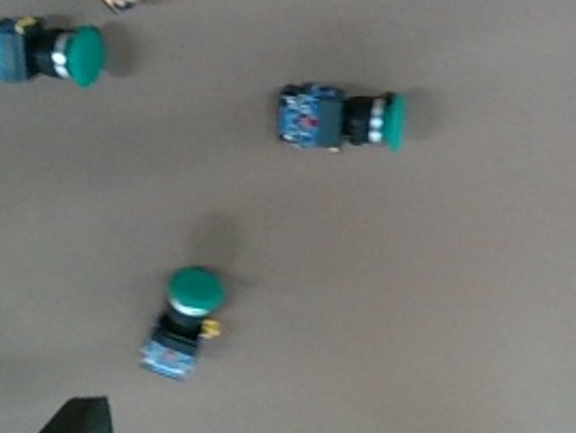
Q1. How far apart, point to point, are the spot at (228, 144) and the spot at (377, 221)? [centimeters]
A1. Roughly 11.6 centimeters.

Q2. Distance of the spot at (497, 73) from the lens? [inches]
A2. Roughly 20.6 inches.

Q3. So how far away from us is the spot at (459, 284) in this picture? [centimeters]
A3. Roughly 59.8 centimeters.

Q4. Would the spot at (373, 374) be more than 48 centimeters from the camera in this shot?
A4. Yes.

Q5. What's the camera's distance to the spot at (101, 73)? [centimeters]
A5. Roughly 55.9 centimeters.

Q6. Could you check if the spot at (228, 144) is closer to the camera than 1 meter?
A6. Yes.

